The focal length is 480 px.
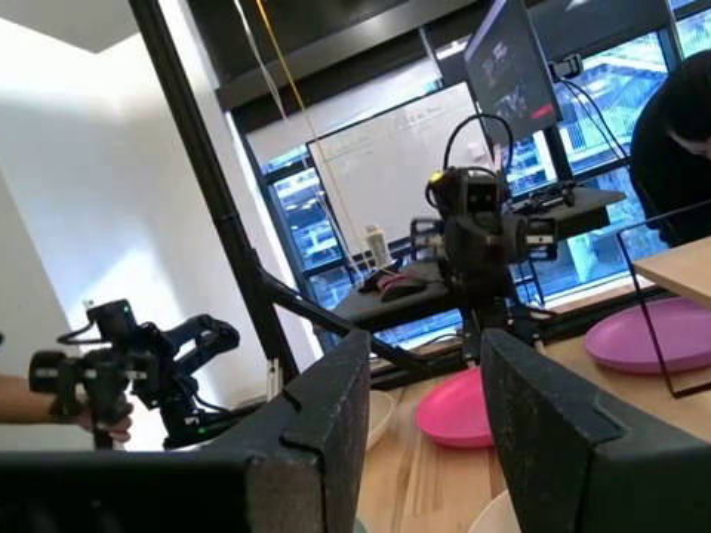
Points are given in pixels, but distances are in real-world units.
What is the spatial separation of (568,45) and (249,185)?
2381 mm

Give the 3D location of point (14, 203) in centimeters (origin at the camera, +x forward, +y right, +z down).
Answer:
(208.9, -143.2, -26.5)

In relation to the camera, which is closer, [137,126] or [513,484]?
[513,484]

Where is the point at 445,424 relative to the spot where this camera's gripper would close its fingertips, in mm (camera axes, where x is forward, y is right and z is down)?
(482, 95, 177)

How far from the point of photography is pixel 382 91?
3.18 m

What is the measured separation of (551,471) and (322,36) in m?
3.36

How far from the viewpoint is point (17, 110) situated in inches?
88.10

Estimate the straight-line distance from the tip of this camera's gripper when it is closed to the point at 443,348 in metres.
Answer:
0.75

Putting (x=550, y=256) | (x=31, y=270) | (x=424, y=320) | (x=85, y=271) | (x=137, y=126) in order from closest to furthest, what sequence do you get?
1. (x=550, y=256)
2. (x=424, y=320)
3. (x=31, y=270)
4. (x=85, y=271)
5. (x=137, y=126)

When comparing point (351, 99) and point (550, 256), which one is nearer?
point (550, 256)

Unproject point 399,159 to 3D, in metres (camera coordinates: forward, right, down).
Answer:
(3.250, 0.301, -0.727)

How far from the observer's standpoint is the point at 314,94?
330.3cm

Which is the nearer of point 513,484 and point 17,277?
point 513,484

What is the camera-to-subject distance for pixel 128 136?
2.89m

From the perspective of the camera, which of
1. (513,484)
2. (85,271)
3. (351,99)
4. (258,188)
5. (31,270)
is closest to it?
(513,484)

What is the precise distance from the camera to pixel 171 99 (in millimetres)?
758

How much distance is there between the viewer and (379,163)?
129.95 inches

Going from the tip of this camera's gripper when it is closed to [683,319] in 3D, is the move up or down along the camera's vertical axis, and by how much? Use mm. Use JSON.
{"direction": "down", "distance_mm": 52}

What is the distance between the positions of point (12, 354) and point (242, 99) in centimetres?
204.0

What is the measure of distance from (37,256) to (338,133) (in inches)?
76.90

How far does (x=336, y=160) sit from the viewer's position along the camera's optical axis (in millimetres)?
3392

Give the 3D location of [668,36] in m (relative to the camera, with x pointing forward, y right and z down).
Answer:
(2.887, 1.966, -1.448)

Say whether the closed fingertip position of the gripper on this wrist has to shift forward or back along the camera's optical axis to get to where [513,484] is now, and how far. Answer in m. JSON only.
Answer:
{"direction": "back", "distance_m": 0.023}

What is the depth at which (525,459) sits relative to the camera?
0.08m

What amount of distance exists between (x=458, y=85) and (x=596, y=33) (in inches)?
35.72

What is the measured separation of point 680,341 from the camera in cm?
56.6

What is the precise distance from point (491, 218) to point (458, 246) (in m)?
0.06
